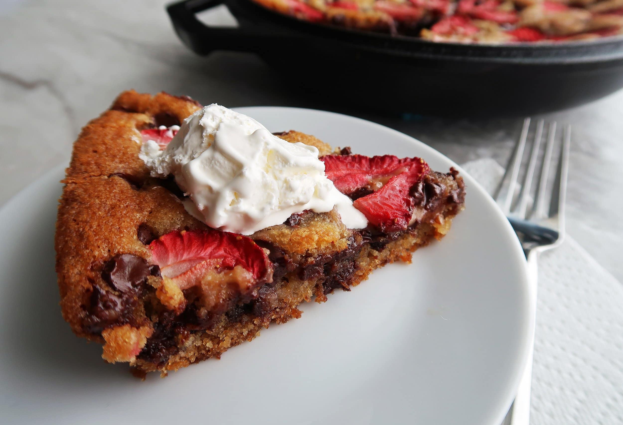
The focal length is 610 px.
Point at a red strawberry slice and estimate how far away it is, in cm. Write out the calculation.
Pixel: (208, 256)
Opposite edges: (151, 252), (270, 262)
Apparent size = sqrt((270 - 151)^2 + (262 - 252)^2) = 119 px
Actual size: about 3.2 cm
Distance = focal length * actual size / apparent size = 610 * 3.2 / 119 = 16.4 cm
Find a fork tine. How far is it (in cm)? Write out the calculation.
Pixel: (561, 180)
Opposite edges: (558, 230), (567, 126)
Apparent size = sqrt((567 - 558)^2 + (230 - 126)^2) = 104 px
Actual size: about 4.0 cm
Distance = focal length * actual size / apparent size = 610 * 4.0 / 104 = 23.5 cm
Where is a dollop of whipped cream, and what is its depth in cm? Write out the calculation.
Pixel: (245, 172)
Opposite edges: (144, 143), (365, 217)
Apparent size = sqrt((365 - 144)^2 + (217 - 143)^2) = 233 px
Actual size: about 6.5 cm
Distance = focal length * actual size / apparent size = 610 * 6.5 / 233 = 17.0 cm
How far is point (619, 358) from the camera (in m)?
0.184
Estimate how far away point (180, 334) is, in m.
0.165
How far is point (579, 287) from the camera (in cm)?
20.7
